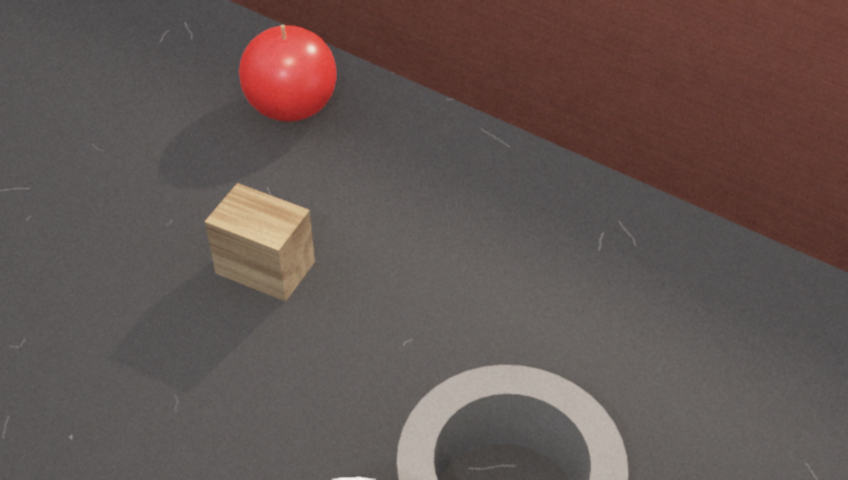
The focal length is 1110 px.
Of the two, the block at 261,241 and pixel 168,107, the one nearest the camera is the block at 261,241.
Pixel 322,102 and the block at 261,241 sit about 15.1 cm from each other.
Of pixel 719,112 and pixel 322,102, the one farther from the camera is pixel 719,112.
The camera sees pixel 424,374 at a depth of 62.5 cm.
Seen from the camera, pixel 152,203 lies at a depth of 71.3 cm.
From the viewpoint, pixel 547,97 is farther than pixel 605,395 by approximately 62.1 cm.
